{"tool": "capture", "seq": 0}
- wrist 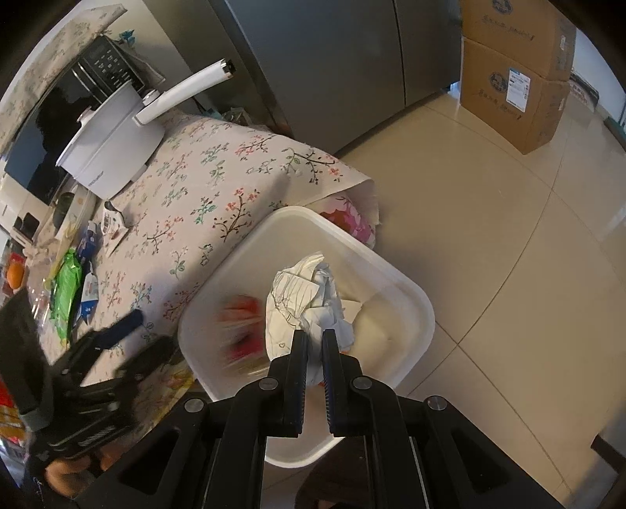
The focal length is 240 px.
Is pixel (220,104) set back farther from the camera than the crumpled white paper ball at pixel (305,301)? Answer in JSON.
{"answer": true}
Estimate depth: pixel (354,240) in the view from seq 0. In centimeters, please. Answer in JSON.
{"answer_cm": 23.8}
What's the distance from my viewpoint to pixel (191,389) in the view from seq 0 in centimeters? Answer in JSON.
{"answer_cm": 35.0}
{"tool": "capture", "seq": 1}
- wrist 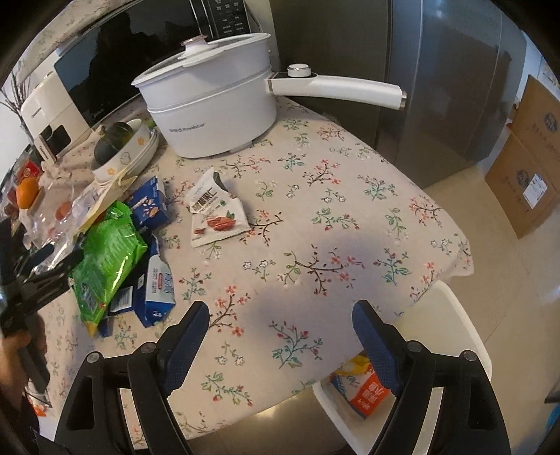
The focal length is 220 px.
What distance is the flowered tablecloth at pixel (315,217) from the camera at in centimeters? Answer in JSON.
{"answer_cm": 24.9}
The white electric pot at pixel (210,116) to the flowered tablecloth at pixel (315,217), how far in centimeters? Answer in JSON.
{"answer_cm": 20.5}
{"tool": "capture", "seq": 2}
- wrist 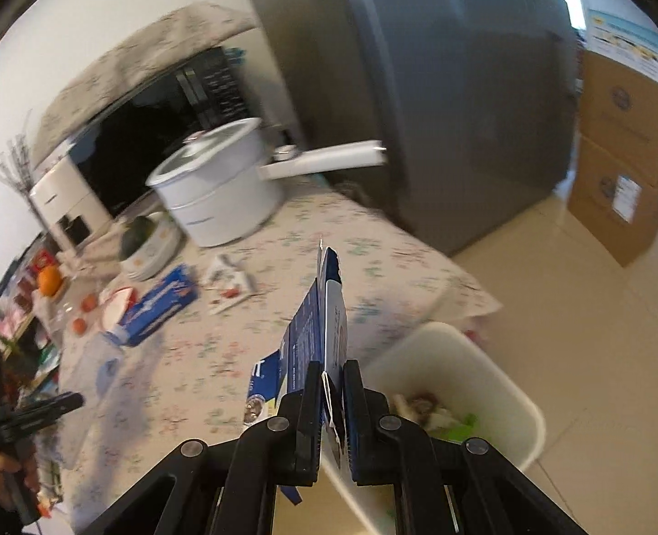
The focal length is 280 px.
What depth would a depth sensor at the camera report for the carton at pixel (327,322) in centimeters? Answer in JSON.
{"answer_cm": 11.9}
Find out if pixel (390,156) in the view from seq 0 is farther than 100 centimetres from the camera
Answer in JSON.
{"answer": false}
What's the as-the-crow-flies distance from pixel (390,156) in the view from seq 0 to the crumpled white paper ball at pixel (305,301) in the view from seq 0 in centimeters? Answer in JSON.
{"answer_cm": 61.8}
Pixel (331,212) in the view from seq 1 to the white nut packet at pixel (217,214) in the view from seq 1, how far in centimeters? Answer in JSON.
{"answer_cm": 13.5}
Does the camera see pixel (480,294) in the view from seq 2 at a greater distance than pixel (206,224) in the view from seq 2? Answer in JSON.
{"answer": false}
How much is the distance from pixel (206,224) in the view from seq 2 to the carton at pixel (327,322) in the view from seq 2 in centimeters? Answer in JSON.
{"answer_cm": 42.0}
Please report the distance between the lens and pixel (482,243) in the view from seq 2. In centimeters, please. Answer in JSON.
{"answer_cm": 73.5}
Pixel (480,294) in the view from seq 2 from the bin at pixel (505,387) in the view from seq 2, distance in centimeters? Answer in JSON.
{"answer_cm": 12.5}
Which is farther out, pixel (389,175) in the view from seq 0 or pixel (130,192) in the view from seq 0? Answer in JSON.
{"answer": "pixel (389,175) in the view from seq 0"}
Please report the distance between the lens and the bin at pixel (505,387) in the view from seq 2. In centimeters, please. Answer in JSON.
{"answer_cm": 25.3}
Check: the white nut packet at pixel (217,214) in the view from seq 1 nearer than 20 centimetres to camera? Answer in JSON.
{"answer": false}
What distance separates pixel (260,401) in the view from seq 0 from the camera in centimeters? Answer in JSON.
{"answer_cm": 6.9}
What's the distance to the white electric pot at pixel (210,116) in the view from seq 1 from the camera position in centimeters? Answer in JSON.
{"answer_cm": 25.2}
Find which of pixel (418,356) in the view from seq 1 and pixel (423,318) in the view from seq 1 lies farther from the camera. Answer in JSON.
{"answer": "pixel (423,318) in the view from seq 1"}
